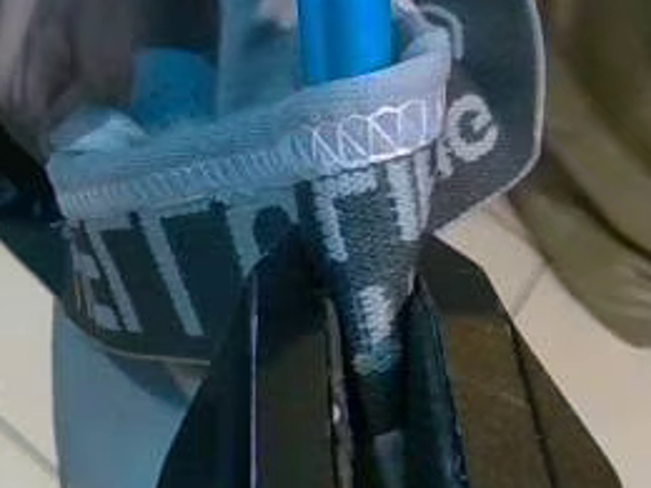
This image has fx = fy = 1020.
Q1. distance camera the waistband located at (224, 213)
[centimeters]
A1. 10.1

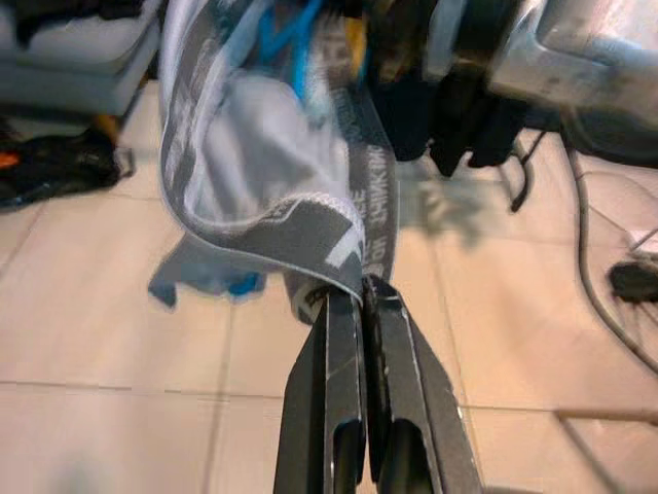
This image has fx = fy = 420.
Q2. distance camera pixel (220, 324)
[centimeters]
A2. 103.5

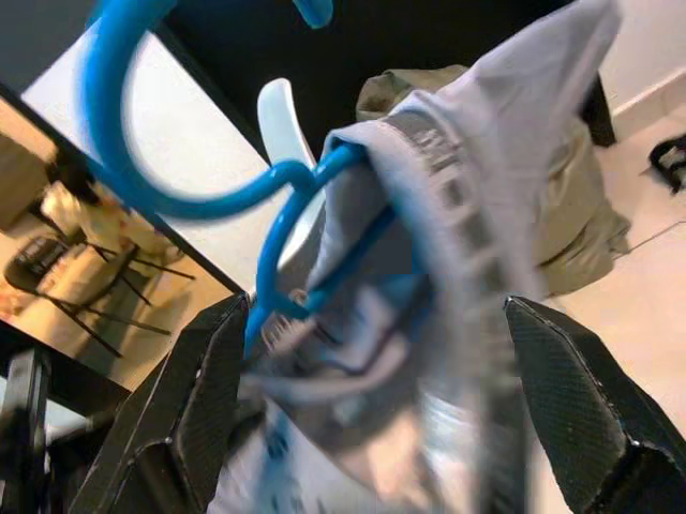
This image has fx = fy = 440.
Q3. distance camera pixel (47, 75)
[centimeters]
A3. 94.2

